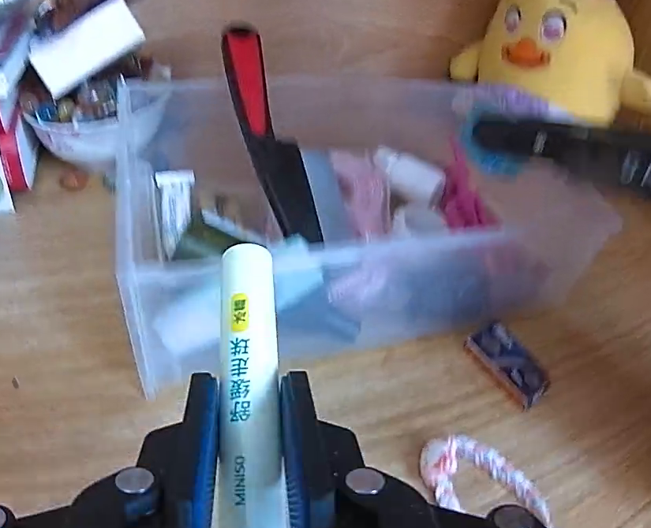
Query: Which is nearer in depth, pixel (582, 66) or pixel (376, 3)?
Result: pixel (582, 66)
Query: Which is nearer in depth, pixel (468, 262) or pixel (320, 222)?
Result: pixel (468, 262)
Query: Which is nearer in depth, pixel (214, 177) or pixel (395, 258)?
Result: pixel (395, 258)
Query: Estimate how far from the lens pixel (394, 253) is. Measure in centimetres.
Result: 18.9 cm
